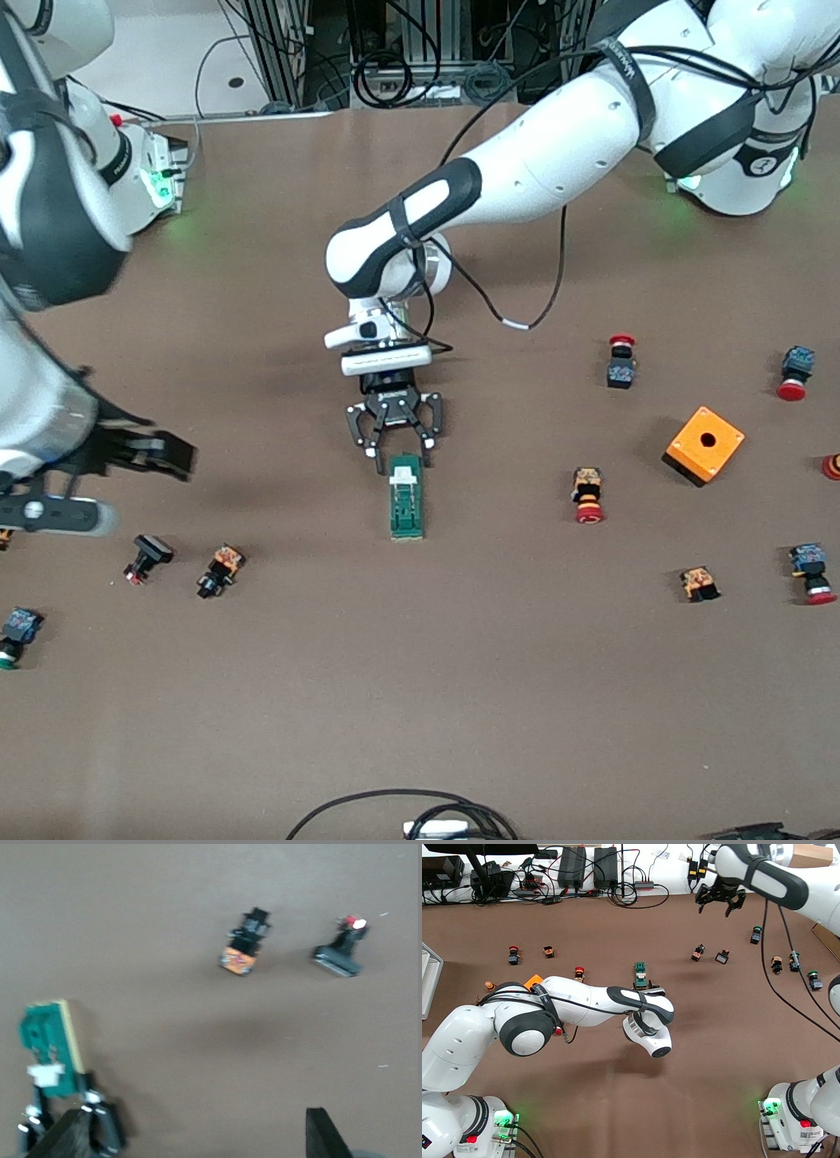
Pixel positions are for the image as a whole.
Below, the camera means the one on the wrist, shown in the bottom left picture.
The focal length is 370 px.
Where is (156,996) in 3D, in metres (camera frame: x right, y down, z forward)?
(-0.065, -0.006, 0.469)

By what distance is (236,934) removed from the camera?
0.411 meters

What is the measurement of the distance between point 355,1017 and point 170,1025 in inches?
8.96

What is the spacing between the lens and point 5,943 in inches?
18.80

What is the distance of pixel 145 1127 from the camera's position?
512 mm

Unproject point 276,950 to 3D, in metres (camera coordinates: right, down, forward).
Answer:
(0.080, -0.060, 0.439)

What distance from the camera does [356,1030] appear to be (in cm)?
44.8

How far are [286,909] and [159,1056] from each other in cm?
24.2

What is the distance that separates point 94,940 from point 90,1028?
11.3 centimetres

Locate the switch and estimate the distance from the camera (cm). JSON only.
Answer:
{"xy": [50, 1038], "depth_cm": 45.0}

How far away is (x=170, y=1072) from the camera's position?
490 millimetres

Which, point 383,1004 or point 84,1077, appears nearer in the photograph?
point 383,1004

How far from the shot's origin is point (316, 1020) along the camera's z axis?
0.451 m

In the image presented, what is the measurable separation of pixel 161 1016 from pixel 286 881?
222 mm

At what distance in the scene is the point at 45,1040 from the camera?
0.451 meters

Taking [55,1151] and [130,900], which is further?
[130,900]

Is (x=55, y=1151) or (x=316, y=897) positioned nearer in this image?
(x=55, y=1151)

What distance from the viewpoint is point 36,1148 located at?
12.3 centimetres
